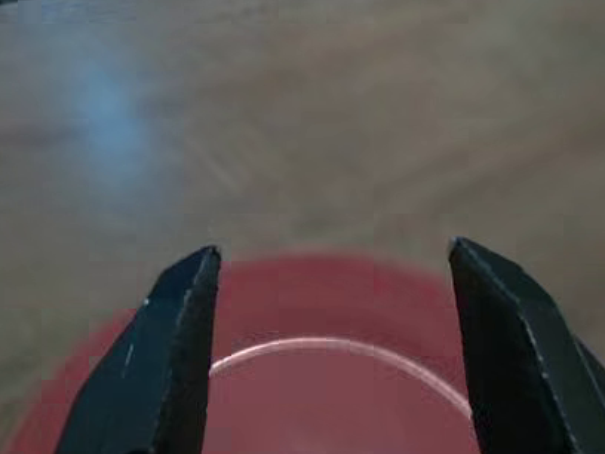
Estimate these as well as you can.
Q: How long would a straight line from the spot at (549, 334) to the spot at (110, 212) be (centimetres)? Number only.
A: 26.4
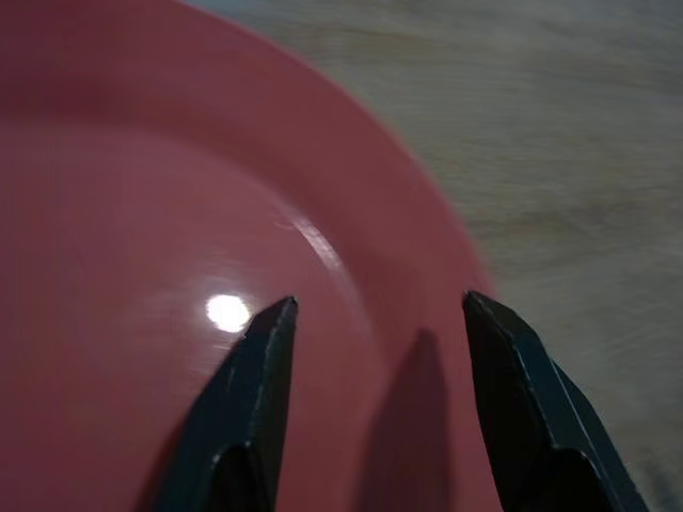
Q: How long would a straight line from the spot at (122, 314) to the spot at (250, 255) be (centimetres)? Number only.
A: 3.6
